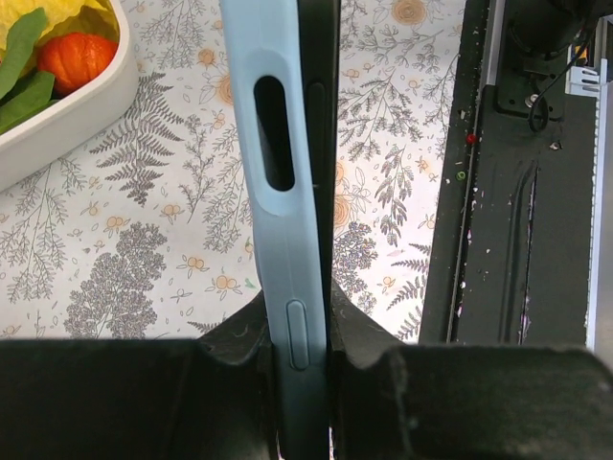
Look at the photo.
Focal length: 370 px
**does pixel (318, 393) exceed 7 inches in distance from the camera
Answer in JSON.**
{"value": false}

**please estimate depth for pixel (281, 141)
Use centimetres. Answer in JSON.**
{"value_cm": 6.4}

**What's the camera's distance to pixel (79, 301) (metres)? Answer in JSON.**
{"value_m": 0.365}

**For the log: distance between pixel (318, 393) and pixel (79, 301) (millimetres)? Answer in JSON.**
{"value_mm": 365}

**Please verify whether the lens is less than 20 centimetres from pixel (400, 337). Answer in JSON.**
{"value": false}

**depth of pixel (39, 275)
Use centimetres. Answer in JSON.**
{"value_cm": 37.1}

